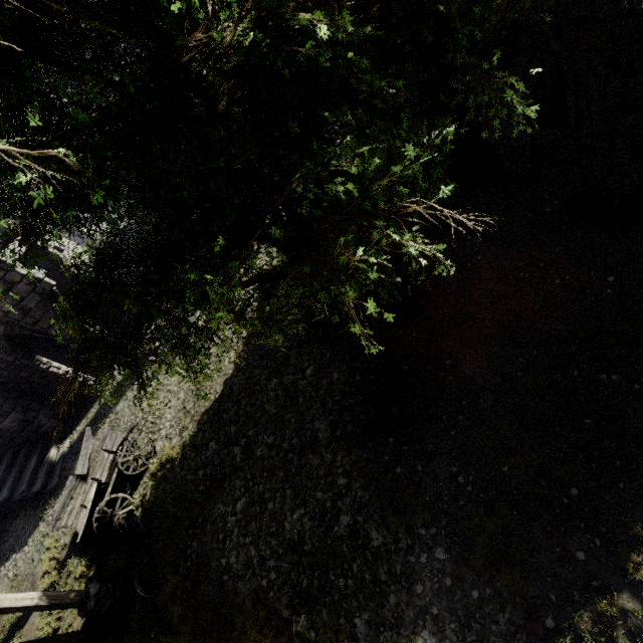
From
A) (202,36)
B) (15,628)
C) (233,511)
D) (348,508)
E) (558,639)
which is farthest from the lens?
(15,628)

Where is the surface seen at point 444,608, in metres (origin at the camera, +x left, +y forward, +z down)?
(-2.02, 5.28, 4.71)

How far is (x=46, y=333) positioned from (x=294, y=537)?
1213cm

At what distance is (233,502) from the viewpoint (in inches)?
336

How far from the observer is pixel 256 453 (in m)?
8.95

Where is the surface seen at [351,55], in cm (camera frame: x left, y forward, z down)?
(-23, 245, -203)

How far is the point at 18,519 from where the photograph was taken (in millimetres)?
13258

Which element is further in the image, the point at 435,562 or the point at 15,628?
the point at 15,628

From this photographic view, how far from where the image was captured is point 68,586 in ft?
32.6

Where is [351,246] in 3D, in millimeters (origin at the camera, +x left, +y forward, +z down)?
(-242, 2627, -612)

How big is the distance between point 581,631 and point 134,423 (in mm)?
12873

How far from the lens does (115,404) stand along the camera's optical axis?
14.0 m

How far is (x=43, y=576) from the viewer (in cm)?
1059

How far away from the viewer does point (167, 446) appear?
35.1ft

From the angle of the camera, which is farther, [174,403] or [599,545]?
[174,403]

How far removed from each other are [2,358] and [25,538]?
703 cm

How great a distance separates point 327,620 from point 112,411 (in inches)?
480

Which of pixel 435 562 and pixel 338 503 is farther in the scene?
pixel 338 503

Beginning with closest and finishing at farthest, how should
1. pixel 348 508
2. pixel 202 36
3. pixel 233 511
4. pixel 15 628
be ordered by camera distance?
pixel 202 36, pixel 348 508, pixel 233 511, pixel 15 628

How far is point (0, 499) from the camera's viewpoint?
1279 centimetres

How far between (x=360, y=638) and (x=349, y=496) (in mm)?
2214

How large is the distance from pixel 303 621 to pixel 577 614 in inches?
184

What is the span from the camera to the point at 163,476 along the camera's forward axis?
10.3 m
